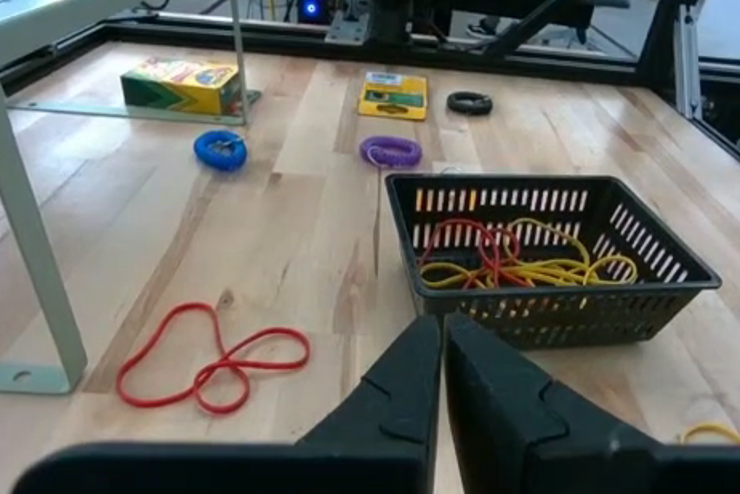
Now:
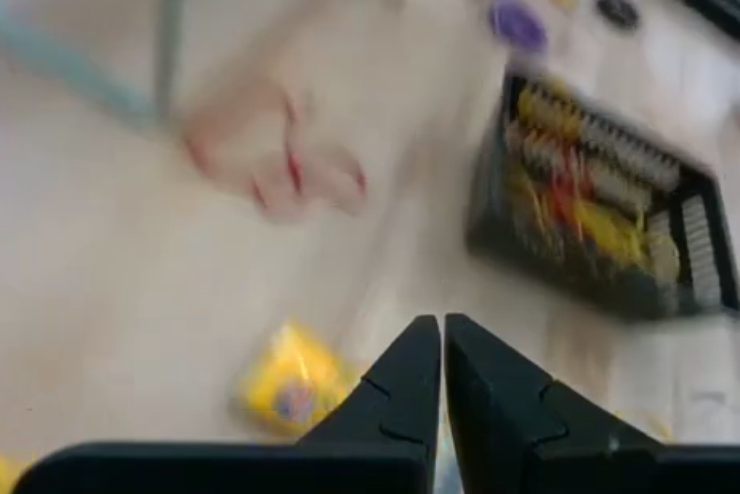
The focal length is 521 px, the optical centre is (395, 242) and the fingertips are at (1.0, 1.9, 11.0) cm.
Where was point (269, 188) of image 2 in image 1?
[210, 390]
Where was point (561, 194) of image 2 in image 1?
[497, 263]
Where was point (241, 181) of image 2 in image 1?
[180, 397]
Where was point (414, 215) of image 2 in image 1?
[367, 345]
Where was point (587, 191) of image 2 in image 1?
[520, 251]
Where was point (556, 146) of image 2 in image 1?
[470, 226]
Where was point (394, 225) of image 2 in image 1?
[352, 364]
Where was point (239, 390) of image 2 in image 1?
out of view
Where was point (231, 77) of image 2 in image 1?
[142, 312]
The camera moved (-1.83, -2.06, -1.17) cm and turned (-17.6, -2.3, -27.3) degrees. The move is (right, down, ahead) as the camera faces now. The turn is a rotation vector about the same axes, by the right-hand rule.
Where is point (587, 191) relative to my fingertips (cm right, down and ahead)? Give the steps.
Same point in image 1: (520, 251)
Lens distortion: small
Corrected for the turn = (520, 251) rotated by (17.6, 2.3, 27.3) degrees = (565, 157)
Disparity in y = 157 - 191 = -34 px
Pixels from centre = 157 - 242 = -85 px
Depth = (focal length × move down - pixels from centre × move ahead) / disparity = (521 × (-2.06) - (-85) × (-1.17)) / (-34) = (-1073.26 - 99.45) / (-34) = -1172.71 / (-34) = 34.5 cm
Right of the camera = (x - centre x) × depth / focal length = (587 - 395) × 34.5 / 521 = 12.7 cm
Down from the camera = (y - centre y) × depth / focal length = (191 - 242) × 34.5 / 521 = -3.4 cm
Offset = (right, down, depth) - fingertips = (12.7, -3.4, 34.5) - (1.0, 1.9, 11.0) = (11.7, -5.3, 23.5) cm
Between the fingers? no
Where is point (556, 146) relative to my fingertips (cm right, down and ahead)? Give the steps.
Same point in image 1: (470, 226)
Lens distortion: small
Corrected for the turn = (470, 226) rotated by (17.6, 2.3, 27.3) degrees = (533, 109)
Disparity in y = 109 - 146 = -37 px
Pixels from centre = 109 - 242 = -133 px
Depth = (focal length × move down - pixels from centre × move ahead) / disparity = (521 × (-2.06) - (-133) × (-1.17)) / (-37) = (-1073.26 - 155.61) / (-37) = -1228.87 / (-37) = 33.2 cm
Right of the camera = (x - centre x) × depth / focal length = (556 - 395) × 33.2 / 521 = 10.3 cm
Down from the camera = (y - centre y) × depth / focal length = (146 - 242) × 33.2 / 521 = -6.1 cm
Offset = (right, down, depth) - fingertips = (10.3, -6.1, 33.2) - (1.0, 1.9, 11.0) = (9.3, -8.0, 22.2) cm
Between the fingers? no
